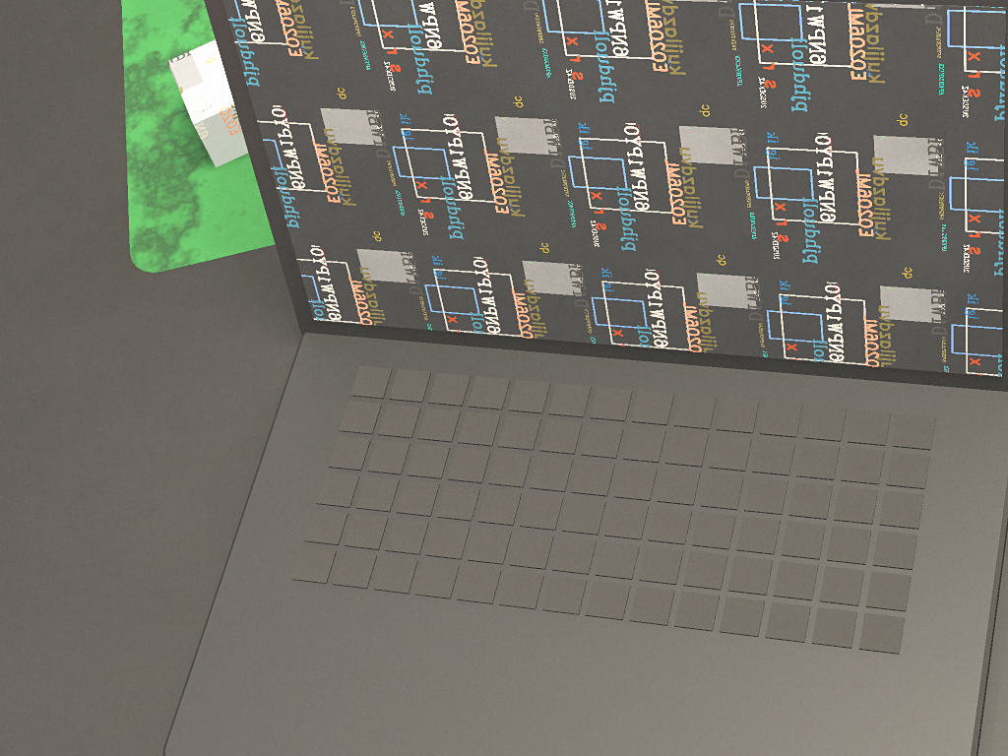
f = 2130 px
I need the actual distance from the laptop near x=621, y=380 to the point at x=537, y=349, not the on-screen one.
roughly 0.043 m
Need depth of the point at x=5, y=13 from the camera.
roughly 1.182 m
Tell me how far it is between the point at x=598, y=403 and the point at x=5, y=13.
roughly 0.453 m
